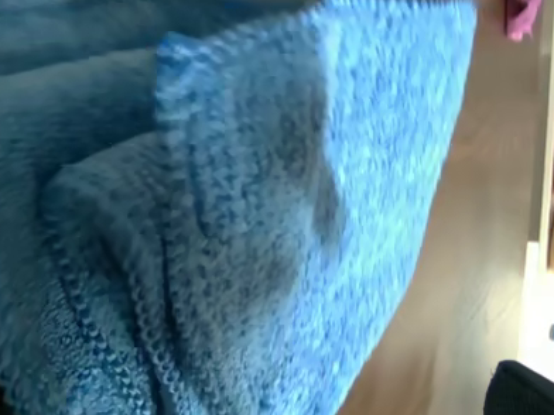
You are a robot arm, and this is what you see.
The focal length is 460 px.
- Distance from camera to the point at x=462, y=335 minus distance to the point at x=420, y=352: what is it? [centimeters] No need to be exact. Answer in a sentence.
- It's 13 centimeters deeper.
- Which one is more distant from the lens: the point at x=28, y=377 or the point at x=489, y=76? Answer in a sentence.
- That's the point at x=489, y=76.
- Would you say the point at x=43, y=376 or the point at x=454, y=218 is farther from the camera? Answer in a sentence.
- The point at x=454, y=218 lies farther out.
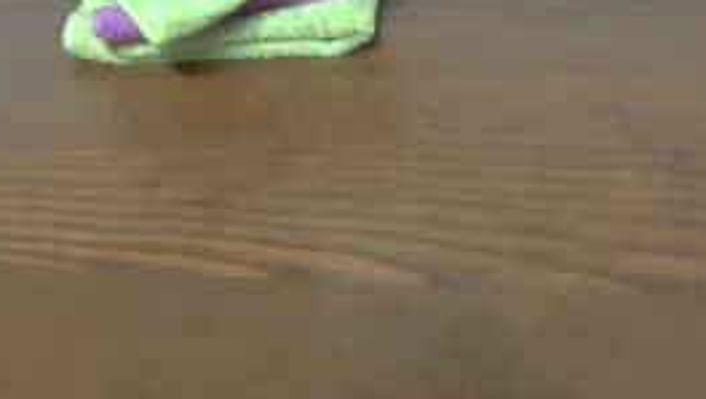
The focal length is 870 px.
- Distance from camera to the point at x=89, y=183 minus distance to the point at x=266, y=328: what is it? [centimeters] No need to be exact. Answer in a sentence.
- It's 7 centimeters deeper.
- Which one is more distant from the lens: the point at x=209, y=151 or the point at x=127, y=338? Answer in a sentence.
- That's the point at x=209, y=151.
- Would you say the point at x=648, y=263 or the point at x=653, y=41 is farther from the camera? Answer in a sentence.
- The point at x=653, y=41 lies farther out.
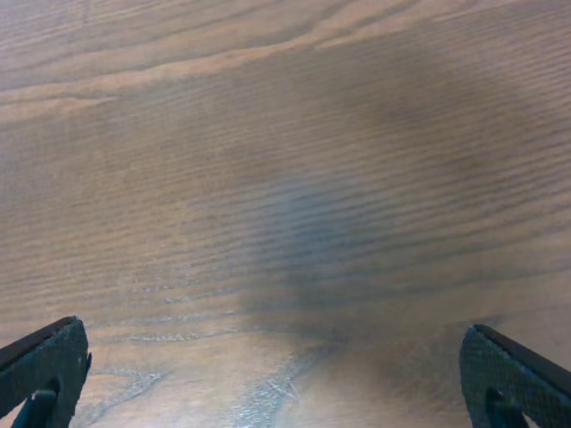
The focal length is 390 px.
- Distance from camera to the point at x=195, y=99 minus distance to the point at x=173, y=275: what is it? [centimeters] No need to be exact. Answer in a sentence.
- It's 4 centimeters deeper.
- Which one is more distant from the lens: the point at x=54, y=41 or the point at x=110, y=156? Answer in a sentence.
- That's the point at x=54, y=41.
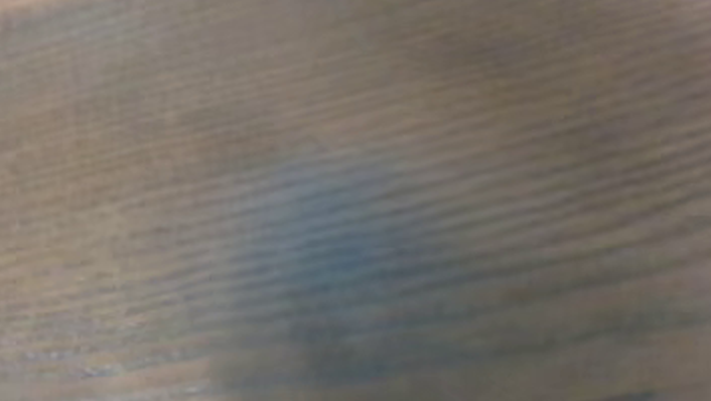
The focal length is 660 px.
- Which one is more distant from the lens: the point at x=548, y=75 or the point at x=665, y=343? Answer in a sentence.
- That's the point at x=548, y=75.
